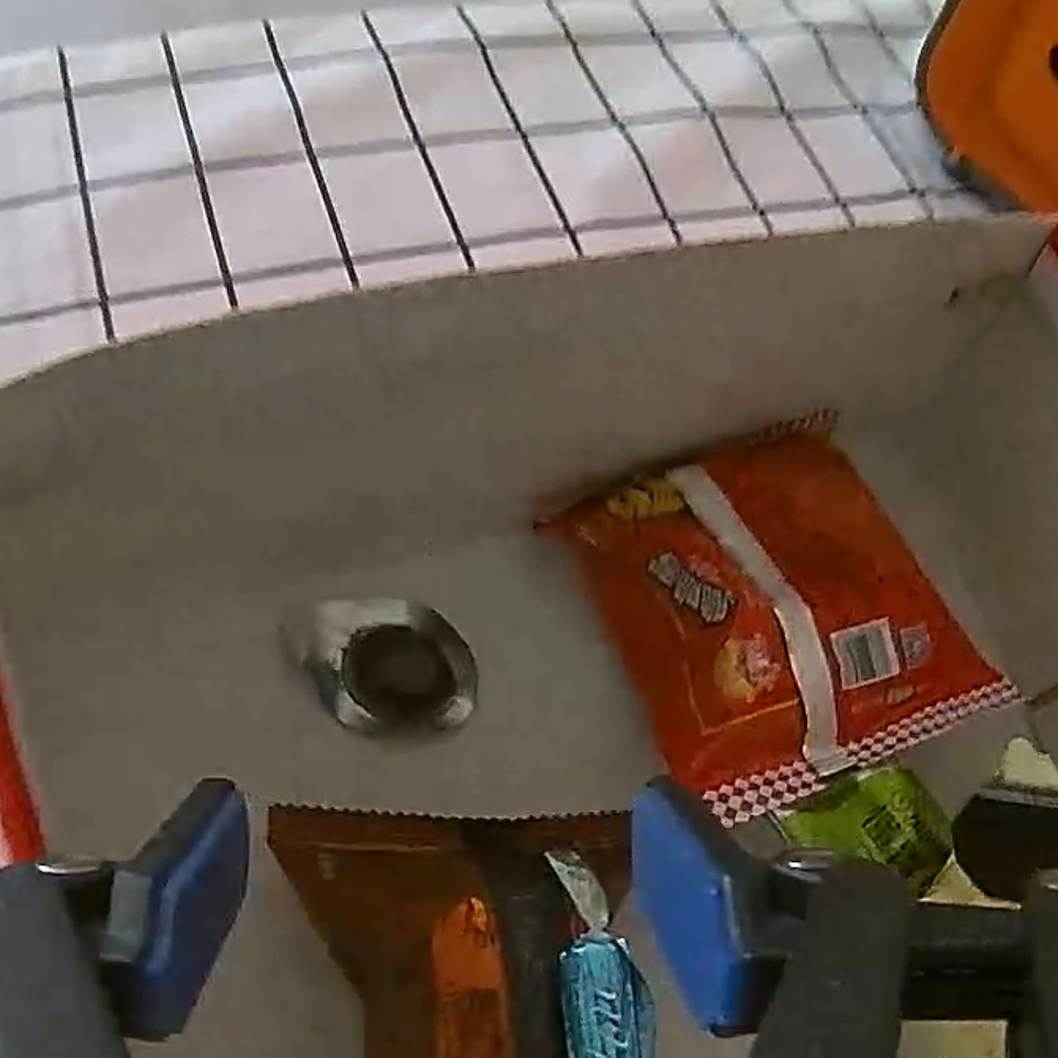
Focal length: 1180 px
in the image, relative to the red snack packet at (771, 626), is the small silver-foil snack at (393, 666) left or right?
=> left
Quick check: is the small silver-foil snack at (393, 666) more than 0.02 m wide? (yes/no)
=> Yes
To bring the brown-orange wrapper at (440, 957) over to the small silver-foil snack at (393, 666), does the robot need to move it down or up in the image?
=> up
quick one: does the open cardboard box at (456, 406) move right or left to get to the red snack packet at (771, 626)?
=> right
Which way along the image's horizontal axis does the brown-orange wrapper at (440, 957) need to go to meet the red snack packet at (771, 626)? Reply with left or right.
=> right
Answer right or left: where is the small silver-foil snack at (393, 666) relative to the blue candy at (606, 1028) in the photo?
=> left
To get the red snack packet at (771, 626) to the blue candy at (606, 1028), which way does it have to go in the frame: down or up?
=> down
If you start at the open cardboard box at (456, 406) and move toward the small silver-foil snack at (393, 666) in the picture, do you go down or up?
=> down
